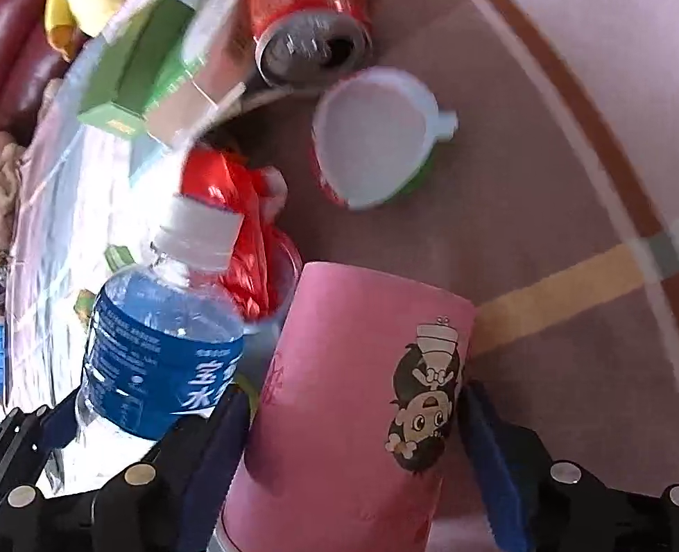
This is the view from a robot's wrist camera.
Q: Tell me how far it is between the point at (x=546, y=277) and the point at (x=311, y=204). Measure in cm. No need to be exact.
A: 11 cm
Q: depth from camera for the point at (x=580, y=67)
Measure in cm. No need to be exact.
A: 13 cm
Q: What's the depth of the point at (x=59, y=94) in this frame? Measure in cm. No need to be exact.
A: 58 cm
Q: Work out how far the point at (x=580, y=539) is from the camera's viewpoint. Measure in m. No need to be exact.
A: 0.05 m
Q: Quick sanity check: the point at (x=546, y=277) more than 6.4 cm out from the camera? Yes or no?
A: yes
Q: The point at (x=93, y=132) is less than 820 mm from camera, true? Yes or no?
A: yes
